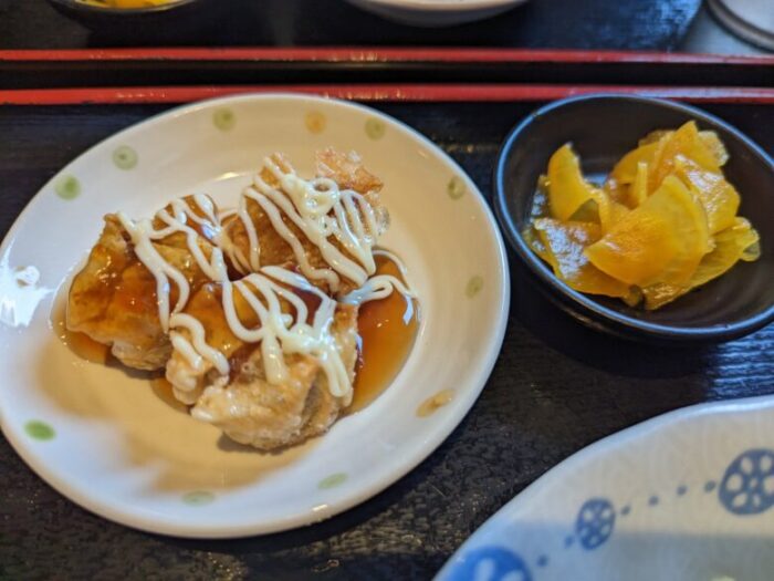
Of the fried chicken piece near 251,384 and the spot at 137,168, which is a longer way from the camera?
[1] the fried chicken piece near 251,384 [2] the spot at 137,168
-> 2
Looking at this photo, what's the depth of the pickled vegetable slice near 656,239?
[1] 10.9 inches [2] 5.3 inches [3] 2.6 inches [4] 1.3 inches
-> 1
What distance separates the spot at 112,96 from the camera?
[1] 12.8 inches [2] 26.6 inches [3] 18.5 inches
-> 1
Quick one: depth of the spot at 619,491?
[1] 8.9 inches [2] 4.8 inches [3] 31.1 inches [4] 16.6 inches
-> 1
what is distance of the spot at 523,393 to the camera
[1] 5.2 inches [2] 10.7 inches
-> 2
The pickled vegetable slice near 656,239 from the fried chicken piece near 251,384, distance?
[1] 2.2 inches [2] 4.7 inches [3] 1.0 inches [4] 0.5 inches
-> 2
